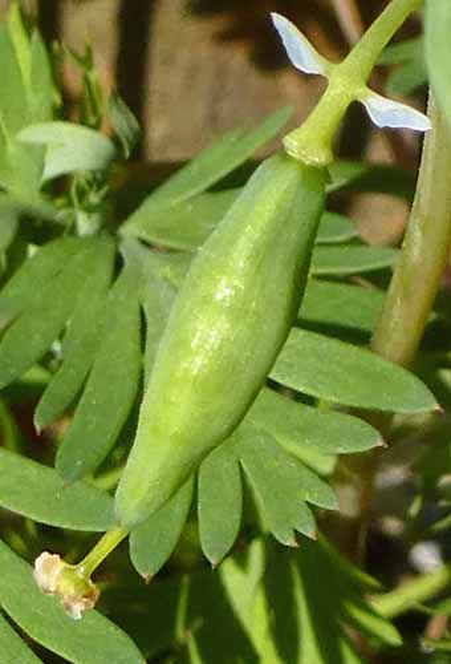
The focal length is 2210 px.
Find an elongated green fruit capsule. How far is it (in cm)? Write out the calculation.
Position in the image: (224, 331)
Opposite edges: (129, 527), (301, 164)
Size in the image = sqrt((301 - 129)^2 + (527 - 164)^2) = 402 px
True size ≈ 1.2 cm
Depth = focal length * true size / size in the image = 2210 * 1.2 / 402 = 6.6 cm
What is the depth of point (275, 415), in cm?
8.6
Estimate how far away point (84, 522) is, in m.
0.082
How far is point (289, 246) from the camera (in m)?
0.069
